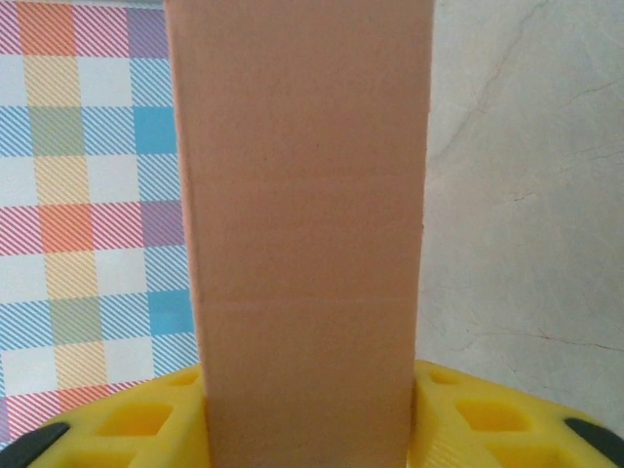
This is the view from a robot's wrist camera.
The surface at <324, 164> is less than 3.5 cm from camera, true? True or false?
False

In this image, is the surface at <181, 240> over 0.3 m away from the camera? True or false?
True

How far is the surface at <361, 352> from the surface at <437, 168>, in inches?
10.6 in

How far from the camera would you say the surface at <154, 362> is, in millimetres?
746 mm

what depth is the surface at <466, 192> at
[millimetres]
277 mm

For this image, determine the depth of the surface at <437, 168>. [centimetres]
31.5 cm

